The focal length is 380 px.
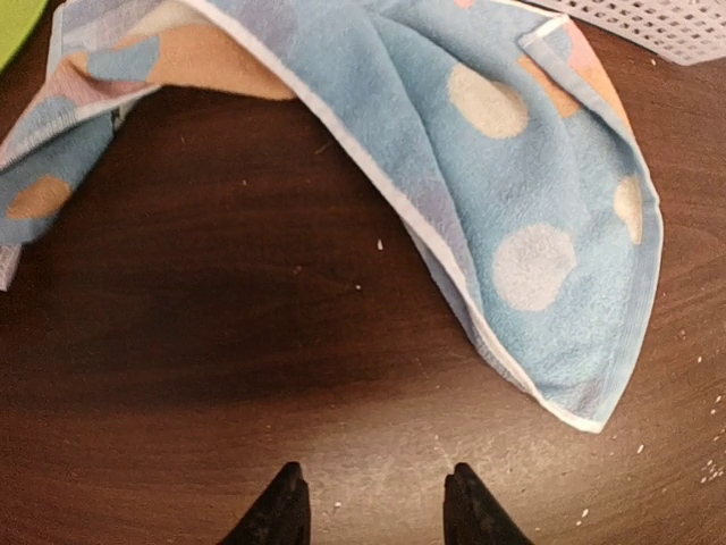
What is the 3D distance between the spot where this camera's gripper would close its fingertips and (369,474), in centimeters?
8.2

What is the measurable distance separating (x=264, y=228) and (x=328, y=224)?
0.030 meters

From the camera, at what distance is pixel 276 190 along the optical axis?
0.173 metres

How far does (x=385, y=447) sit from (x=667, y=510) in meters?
0.211

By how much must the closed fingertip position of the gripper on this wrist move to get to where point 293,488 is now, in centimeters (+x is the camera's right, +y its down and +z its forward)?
(-2.0, -0.4, -1.3)

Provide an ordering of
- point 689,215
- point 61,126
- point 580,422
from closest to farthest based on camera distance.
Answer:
point 61,126 < point 580,422 < point 689,215

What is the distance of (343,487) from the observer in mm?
165

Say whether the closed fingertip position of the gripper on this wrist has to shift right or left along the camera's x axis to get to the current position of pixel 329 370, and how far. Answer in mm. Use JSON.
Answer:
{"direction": "left", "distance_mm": 21}

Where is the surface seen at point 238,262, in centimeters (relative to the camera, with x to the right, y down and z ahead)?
(-6.2, -0.9, 17.0)

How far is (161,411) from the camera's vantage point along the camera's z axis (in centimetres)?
16.2

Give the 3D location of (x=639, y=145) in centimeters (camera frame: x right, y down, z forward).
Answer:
(16.8, -8.6, 18.9)

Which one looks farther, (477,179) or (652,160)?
(652,160)

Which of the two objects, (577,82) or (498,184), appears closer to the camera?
(498,184)

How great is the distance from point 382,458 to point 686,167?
266mm

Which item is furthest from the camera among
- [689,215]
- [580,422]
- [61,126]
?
[689,215]

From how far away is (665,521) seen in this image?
174 millimetres

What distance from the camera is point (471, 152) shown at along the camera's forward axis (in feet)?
0.527

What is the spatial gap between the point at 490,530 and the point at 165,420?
0.162 meters

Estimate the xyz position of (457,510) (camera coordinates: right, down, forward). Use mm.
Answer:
(21, 55, 80)

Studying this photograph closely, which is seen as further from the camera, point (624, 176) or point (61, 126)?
point (624, 176)

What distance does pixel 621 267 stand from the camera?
0.580 ft

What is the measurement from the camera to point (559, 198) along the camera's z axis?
16.0cm

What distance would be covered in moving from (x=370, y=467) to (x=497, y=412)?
0.067 m

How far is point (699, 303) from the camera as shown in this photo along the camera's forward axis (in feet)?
0.608

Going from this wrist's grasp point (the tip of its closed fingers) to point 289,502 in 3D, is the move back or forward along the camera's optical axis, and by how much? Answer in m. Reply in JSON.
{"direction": "back", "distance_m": 0.017}

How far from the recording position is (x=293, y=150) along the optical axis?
17.5 cm

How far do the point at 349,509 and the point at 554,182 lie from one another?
0.184 meters
